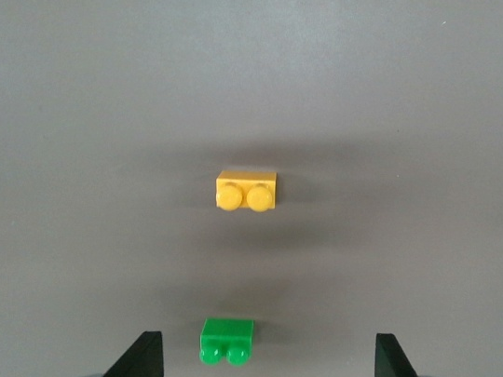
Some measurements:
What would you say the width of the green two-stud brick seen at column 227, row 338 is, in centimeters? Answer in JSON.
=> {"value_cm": 6.3}
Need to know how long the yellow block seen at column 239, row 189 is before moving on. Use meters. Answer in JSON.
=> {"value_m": 0.061}
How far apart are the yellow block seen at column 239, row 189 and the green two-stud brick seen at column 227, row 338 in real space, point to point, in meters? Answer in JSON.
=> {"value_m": 0.196}
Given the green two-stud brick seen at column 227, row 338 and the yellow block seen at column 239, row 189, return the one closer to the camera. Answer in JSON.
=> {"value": "yellow block"}
